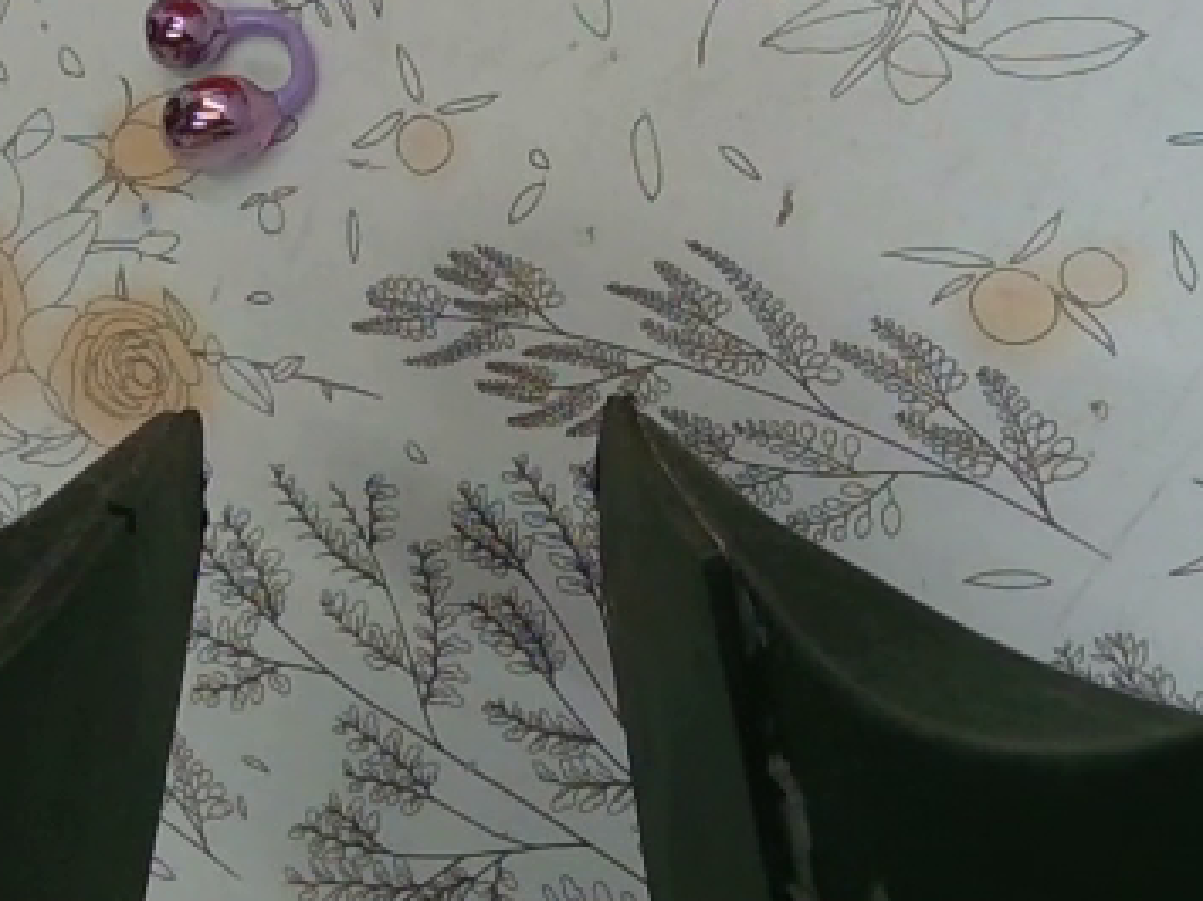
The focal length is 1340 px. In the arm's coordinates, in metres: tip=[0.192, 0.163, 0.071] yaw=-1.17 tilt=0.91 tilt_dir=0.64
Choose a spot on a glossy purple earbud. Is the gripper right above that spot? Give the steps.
Glossy purple earbud: pixel (225, 120)
Going straight down, the gripper lands at: (522, 392)
Gap right in the image ≈ -0.043 m
Gap up in the image ≈ 0.042 m
Image right, in the arm's axes = (cos(yaw), sin(yaw)) = (cos(-1.17), sin(-1.17)) = (0.390, -0.921)
Image up, in the arm's axes = (-sin(yaw), cos(yaw)) = (0.921, 0.390)
Move = gap right × image right + gap up × image up = -0.043 × (0.390, -0.921) + 0.042 × (0.921, 0.390) = (0.022, 0.056) m
Goal = tip + move = (0.192, 0.163) + (0.022, 0.056) = (0.214, 0.219) m
Distance to move = √(0.022² + 0.056²) = 0.060 m
Lined up (within 0.02 m)? 0.060 ≥ 0.02, so no
